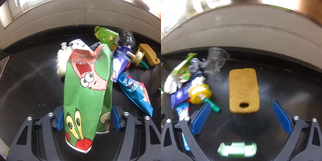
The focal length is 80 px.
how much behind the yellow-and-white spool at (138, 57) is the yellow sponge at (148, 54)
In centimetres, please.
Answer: Approximately 2.5 centimeters.
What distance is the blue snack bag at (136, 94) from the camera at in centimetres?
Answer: Approximately 13.1 centimeters.
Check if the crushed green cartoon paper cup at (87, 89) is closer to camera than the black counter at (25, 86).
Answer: Yes.
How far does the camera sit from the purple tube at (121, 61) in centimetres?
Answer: Approximately 16.5 centimeters.
